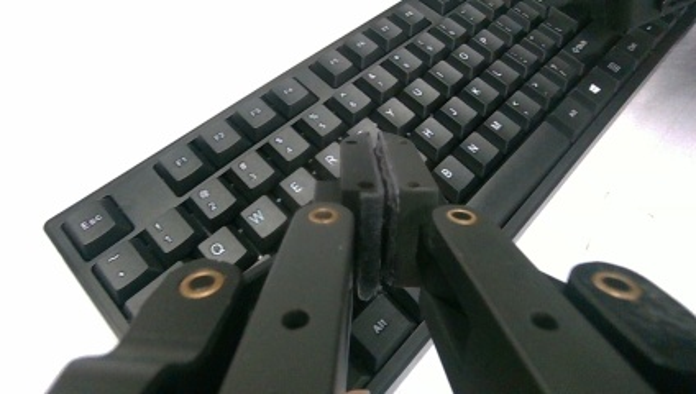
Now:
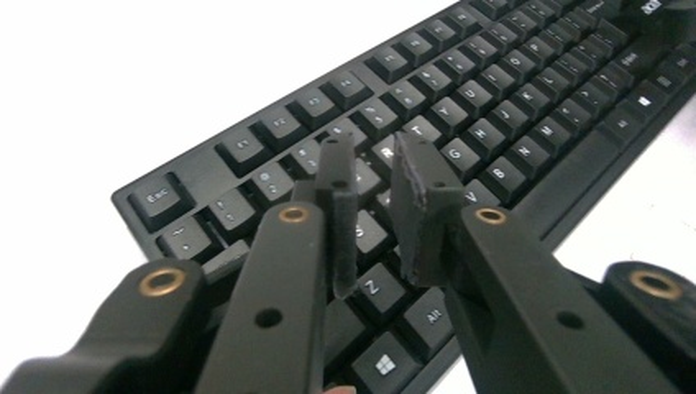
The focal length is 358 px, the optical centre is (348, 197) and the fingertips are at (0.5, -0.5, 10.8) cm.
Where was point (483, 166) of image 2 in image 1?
[431, 167]
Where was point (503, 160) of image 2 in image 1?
[451, 158]
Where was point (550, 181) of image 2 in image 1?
[499, 178]
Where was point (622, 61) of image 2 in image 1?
[573, 49]
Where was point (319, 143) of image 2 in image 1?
[262, 155]
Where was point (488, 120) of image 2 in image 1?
[436, 119]
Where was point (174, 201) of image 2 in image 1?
[109, 226]
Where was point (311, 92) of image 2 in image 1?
[252, 103]
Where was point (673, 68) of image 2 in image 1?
[624, 53]
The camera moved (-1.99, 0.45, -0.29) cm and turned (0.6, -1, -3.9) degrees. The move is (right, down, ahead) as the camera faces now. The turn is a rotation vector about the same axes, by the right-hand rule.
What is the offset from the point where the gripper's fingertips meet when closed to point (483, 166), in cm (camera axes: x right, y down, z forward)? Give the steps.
Same point in image 1: (431, 167)
Lens distortion: small
Without the rotation = (431, 167) rotated by (-0.6, 1, 3.9) degrees = (439, 177)
Disparity in x = 439 - 483 = -44 px
Pixels from centre = 439 - 348 = 91 px
Depth = (focal length * move right - pixels from centre * move ahead) / disparity = (358 * (-1.99) - 91 * (-0.29)) / (-44) = (-712.42 - (-26.39)) / (-44) = -686.03 / (-44) = 15.6 cm
Right of the camera = (x - centre x) * depth / focal length = (483 - 348) * 15.6 / 358 = 5.9 cm
Down from the camera = (y - centre y) * depth / focal length = (166 - 197) * 15.6 / 358 = -1.4 cm
From the fingertips = (right, down, depth) - fingertips = (5.9, -1.4, 15.6) - (0.5, -0.5, 10.8) = (5.4, -0.9, 4.8) cm
Between the fingers? no
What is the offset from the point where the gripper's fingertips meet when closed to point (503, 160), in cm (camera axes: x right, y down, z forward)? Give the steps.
Same point in image 1: (451, 158)
Lens distortion: small
Without the rotation = (451, 158) rotated by (-0.6, 1, 3.9) degrees = (460, 169)
Disparity in x = 460 - 503 = -43 px
Pixels from centre = 460 - 348 = 112 px
Depth = (focal length * move right - pixels from centre * move ahead) / disparity = (358 * (-1.99) - 112 * (-0.29)) / (-43) = (-712.42 - (-32.48)) / (-43) = -679.94 / (-43) = 15.8 cm
Right of the camera = (x - centre x) * depth / focal length = (503 - 348) * 15.8 / 358 = 6.8 cm
Down from the camera = (y - centre y) * depth / focal length = (160 - 197) * 15.8 / 358 = -1.6 cm
From the fingertips = (right, down, depth) - fingertips = (6.8, -1.6, 15.8) - (0.5, -0.5, 10.8) = (6.3, -1.1, 5.0) cm
Between the fingers? no
